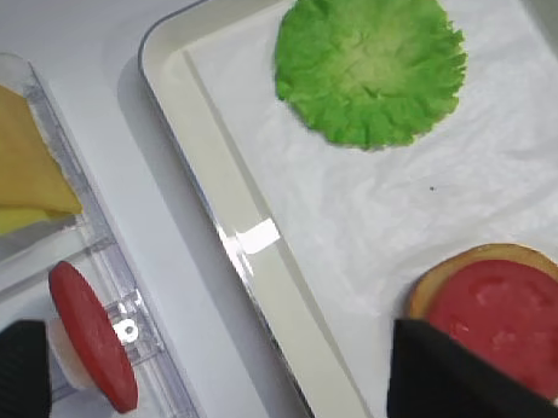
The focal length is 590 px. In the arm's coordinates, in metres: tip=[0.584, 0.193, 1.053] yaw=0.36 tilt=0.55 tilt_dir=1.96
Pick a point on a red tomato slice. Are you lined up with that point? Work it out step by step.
Red tomato slice: pixel (505, 309)
Going straight down, the gripper lands at: (224, 339)
Gap right in the image ≈ 0.154 m
Gap up in the image ≈ 0.016 m
Image right, in the arm's axes = (cos(yaw), sin(yaw)) = (cos(0.36), sin(0.36)) = (0.936, 0.352)
Image up, in the arm's axes = (-sin(yaw), cos(yaw)) = (-0.352, 0.936)
Move = gap right × image right + gap up × image up = 0.154 × (0.936, 0.352) + 0.016 × (-0.352, 0.936) = (0.139, 0.069) m
New position = tip + move = (0.584, 0.193) + (0.139, 0.069) = (0.723, 0.262) m
Length of the move = √(0.139² + 0.069²) = 0.155 m
Lined up (within 0.02 m)? 0.155 ≥ 0.02, so no
